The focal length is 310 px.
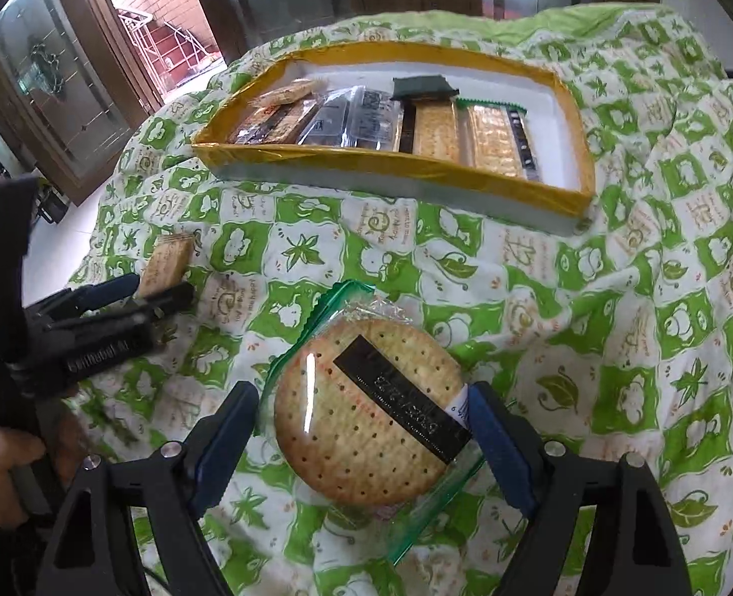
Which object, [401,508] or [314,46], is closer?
[401,508]

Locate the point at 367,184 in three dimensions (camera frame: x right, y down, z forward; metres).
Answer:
(0.001, -0.074, 0.192)

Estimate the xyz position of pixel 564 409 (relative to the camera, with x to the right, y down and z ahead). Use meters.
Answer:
(0.097, 0.054, 0.121)

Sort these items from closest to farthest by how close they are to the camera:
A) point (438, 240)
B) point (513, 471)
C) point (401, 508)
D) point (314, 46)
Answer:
point (513, 471), point (401, 508), point (438, 240), point (314, 46)

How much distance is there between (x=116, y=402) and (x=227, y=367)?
0.09m

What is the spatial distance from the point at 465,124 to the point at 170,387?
269mm

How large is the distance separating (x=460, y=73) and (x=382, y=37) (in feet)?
0.35

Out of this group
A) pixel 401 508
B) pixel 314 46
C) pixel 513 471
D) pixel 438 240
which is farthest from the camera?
pixel 314 46

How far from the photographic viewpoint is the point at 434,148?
0.618ft

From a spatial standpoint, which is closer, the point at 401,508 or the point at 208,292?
the point at 401,508

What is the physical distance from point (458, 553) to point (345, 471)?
3.09 inches

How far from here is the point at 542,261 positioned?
0.16 m

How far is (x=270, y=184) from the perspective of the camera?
22.2 centimetres

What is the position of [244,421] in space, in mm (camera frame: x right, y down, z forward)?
(-43, 44, 98)

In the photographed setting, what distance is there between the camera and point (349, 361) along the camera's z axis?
114mm

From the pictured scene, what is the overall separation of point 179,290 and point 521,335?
0.640 feet

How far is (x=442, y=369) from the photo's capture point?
0.381 ft

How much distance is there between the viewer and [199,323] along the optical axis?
17.9cm

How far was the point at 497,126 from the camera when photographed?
0.19 metres

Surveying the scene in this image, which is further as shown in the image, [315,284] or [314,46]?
[314,46]

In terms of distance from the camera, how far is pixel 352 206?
7.70 inches

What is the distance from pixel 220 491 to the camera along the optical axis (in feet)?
0.23

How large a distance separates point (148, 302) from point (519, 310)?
198 millimetres
